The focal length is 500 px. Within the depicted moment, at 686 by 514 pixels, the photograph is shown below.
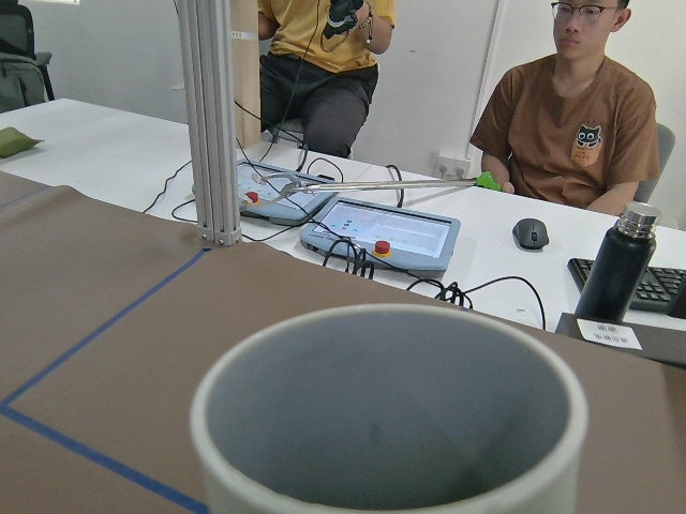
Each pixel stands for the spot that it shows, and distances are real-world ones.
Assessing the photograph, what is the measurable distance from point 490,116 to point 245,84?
788 mm

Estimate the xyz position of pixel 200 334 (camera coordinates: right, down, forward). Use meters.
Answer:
(-0.179, 0.099, 0.620)

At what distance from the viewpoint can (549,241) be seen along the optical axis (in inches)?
43.25

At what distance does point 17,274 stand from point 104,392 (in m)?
0.294

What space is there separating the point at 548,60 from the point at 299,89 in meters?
0.801

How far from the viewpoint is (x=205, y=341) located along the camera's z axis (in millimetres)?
611

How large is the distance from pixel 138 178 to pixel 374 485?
1235 mm

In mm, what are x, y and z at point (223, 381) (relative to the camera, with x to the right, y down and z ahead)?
(-32, 34, 133)

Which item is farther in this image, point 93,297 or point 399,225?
point 399,225

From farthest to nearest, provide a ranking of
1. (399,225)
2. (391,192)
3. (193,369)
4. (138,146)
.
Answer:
1. (138,146)
2. (391,192)
3. (399,225)
4. (193,369)

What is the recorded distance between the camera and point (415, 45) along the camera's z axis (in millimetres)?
2396

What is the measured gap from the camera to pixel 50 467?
17.87 inches

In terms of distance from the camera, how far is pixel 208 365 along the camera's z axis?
1.890 feet

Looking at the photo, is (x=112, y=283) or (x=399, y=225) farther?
(x=399, y=225)

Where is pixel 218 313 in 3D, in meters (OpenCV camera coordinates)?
(-0.168, 0.077, 0.659)

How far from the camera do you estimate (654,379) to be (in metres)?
0.599

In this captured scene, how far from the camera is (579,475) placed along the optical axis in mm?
481

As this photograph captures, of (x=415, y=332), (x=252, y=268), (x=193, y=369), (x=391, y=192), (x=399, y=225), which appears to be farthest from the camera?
(x=391, y=192)

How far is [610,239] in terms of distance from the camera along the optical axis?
29.39 inches

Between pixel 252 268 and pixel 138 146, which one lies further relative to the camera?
pixel 138 146

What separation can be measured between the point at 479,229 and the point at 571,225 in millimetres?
238

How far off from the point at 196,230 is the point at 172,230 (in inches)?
1.62

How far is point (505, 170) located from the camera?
63.28 inches
